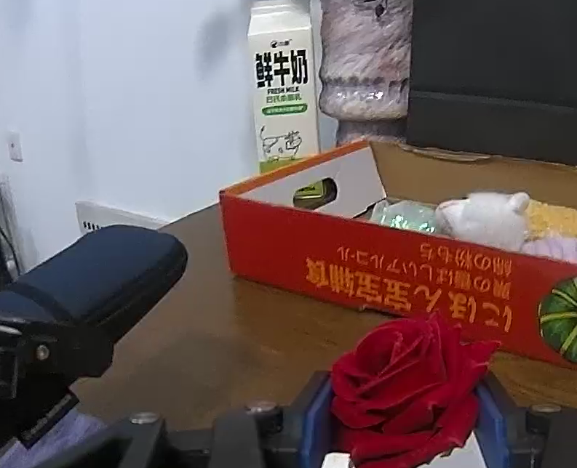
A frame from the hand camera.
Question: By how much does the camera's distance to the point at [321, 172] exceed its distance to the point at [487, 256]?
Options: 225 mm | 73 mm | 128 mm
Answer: 225 mm

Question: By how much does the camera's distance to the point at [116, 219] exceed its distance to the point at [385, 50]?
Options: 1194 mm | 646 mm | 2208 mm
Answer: 646 mm

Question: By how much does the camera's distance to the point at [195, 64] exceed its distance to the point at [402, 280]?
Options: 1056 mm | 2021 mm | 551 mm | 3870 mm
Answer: 551 mm

